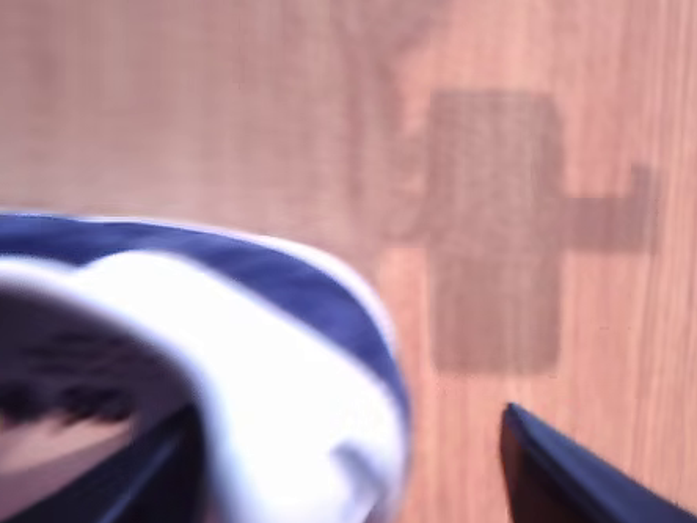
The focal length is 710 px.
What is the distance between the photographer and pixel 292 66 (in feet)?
0.608

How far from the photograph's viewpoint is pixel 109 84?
0.624 ft

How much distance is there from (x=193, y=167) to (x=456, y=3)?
0.259 feet

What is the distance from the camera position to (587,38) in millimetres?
178

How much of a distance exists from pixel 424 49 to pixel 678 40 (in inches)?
2.41

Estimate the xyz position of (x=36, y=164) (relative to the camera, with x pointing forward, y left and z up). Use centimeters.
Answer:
(19.3, 8.4, 2.6)

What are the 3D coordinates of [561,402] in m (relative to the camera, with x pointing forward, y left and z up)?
(0.185, -0.055, -0.037)

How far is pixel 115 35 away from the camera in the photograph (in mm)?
189

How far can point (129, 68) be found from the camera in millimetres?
189

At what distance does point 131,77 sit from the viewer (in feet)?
0.621

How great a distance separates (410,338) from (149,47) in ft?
0.337

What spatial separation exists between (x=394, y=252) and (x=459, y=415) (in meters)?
0.046

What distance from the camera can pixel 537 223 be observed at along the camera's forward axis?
0.182 meters

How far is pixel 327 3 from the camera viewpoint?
184mm

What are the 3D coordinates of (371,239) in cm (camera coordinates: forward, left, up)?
(18.7, -0.6, 0.6)

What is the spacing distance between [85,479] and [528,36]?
143 mm

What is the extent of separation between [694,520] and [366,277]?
0.109 m

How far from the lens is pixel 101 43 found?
0.622 ft
